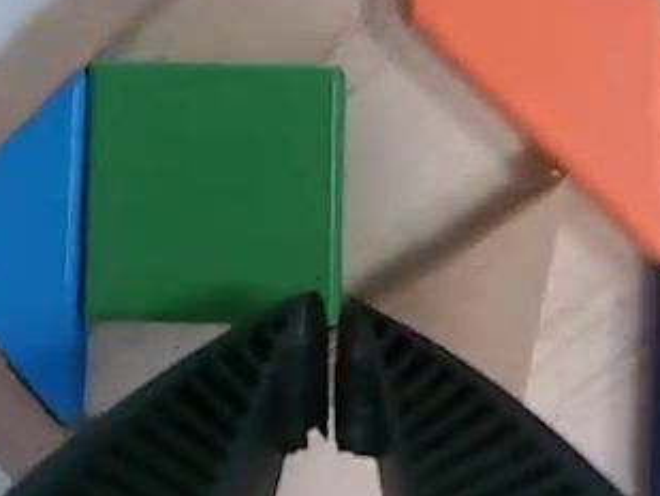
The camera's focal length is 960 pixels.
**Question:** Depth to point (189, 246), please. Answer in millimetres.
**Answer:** 138

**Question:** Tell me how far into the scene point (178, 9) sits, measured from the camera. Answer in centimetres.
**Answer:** 14.0

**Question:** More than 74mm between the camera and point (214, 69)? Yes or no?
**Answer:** yes

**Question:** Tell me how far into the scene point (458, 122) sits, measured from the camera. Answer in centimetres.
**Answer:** 14.0

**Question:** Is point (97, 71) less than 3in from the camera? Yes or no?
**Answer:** no

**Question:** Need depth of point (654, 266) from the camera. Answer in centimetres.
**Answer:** 14.0

